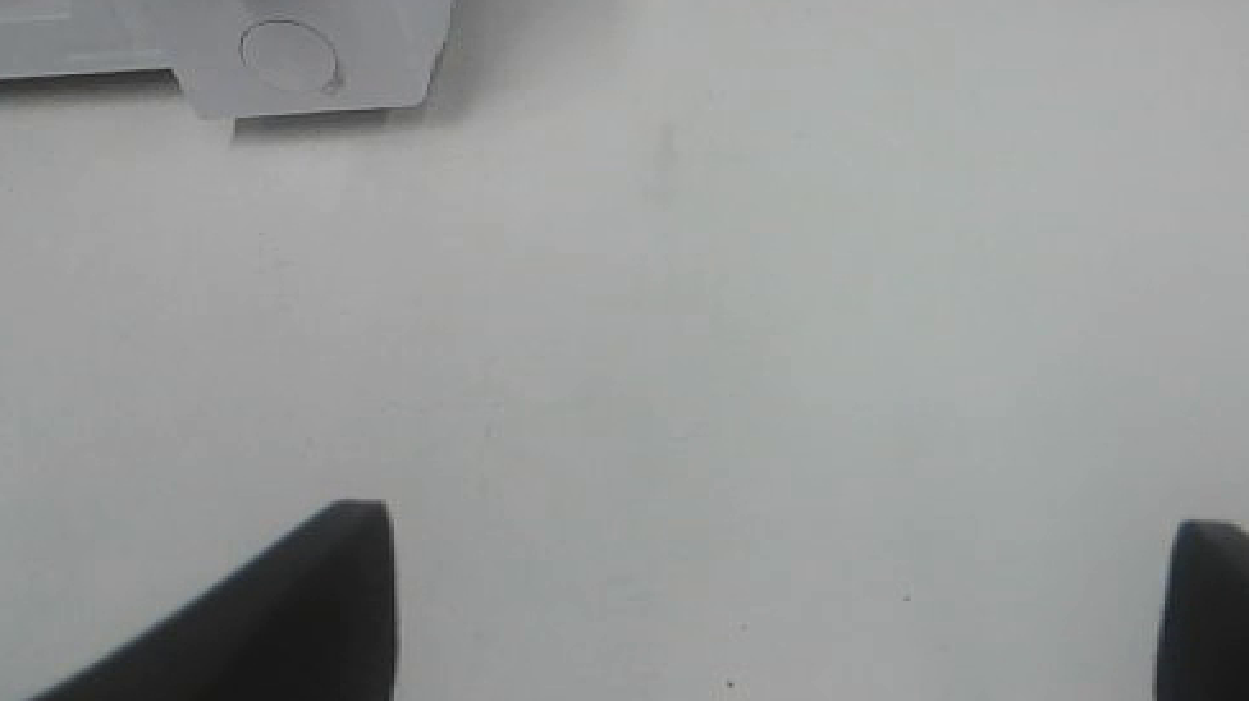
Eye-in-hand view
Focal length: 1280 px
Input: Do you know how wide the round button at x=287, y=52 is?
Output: 4 cm.
